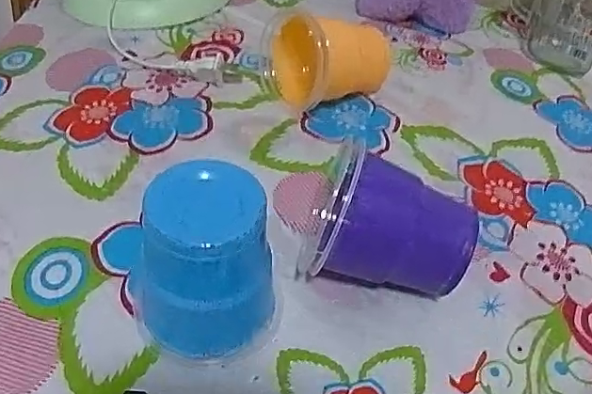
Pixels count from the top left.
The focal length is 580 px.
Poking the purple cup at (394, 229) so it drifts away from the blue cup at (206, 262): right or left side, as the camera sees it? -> left
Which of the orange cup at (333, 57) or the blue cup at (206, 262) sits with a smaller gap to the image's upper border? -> the orange cup
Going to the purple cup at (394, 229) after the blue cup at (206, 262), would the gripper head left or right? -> right
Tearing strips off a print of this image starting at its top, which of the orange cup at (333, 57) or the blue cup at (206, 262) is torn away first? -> the orange cup
